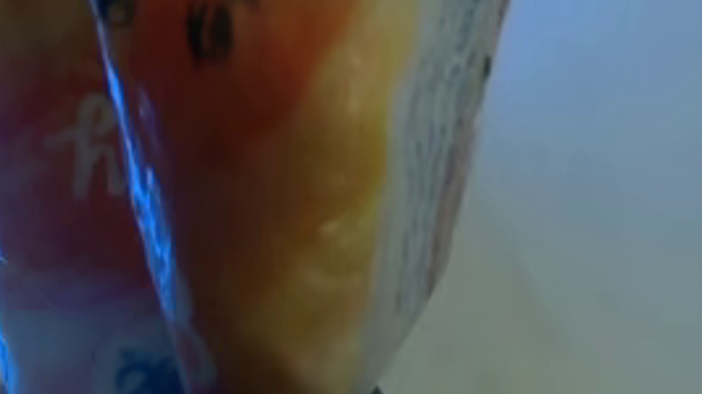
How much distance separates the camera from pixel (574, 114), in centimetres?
20.8 centimetres
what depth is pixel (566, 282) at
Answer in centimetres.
24.7 centimetres
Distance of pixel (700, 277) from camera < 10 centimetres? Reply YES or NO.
NO
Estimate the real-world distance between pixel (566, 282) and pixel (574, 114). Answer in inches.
2.3 inches
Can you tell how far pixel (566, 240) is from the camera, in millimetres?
236 millimetres
